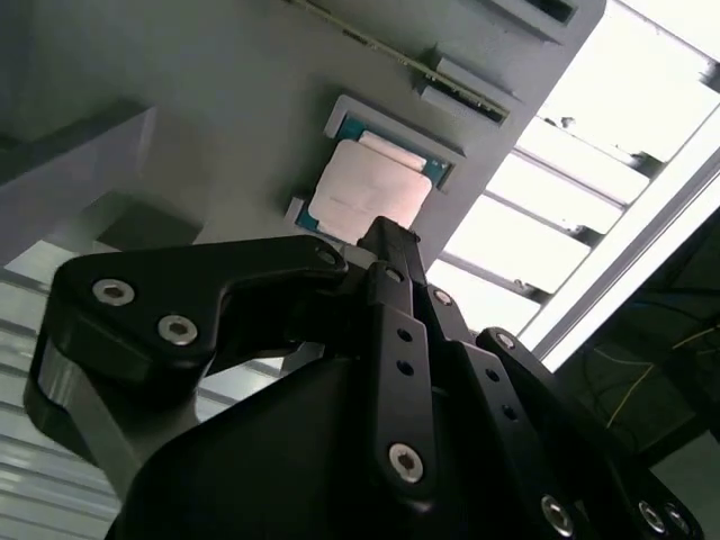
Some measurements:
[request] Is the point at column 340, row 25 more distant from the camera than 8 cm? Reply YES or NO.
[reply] YES
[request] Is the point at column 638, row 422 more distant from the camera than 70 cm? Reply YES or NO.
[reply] YES
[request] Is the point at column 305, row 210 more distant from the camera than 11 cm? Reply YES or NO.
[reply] YES
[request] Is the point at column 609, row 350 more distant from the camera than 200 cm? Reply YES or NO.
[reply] NO
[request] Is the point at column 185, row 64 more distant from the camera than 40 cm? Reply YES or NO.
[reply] NO
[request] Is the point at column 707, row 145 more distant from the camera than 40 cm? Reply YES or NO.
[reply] NO
